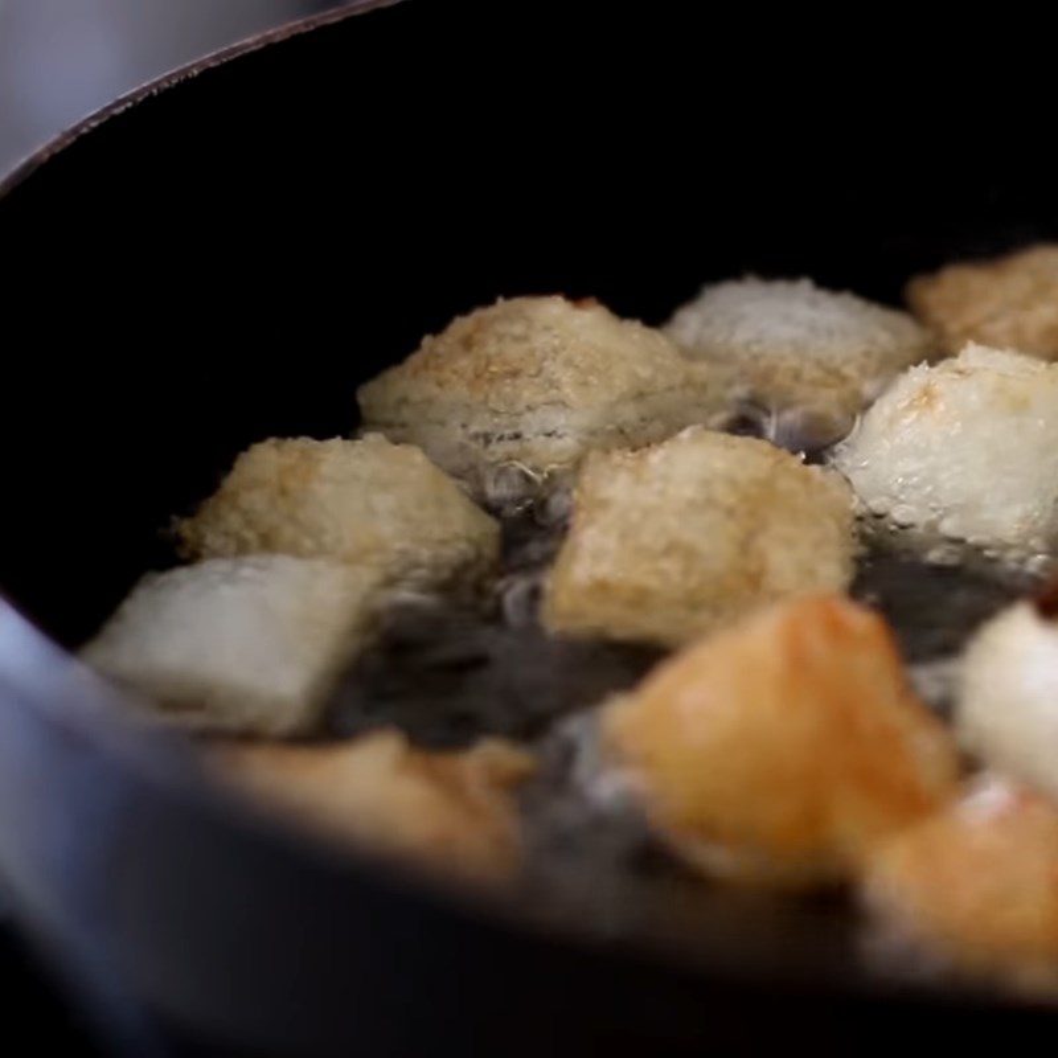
The crispy fried pho piece at 783,746 has a width of forty-eight millimetres.
The distance from the camera to the crispy fried pho piece at 783,746 is four hundred twenty-three millimetres.
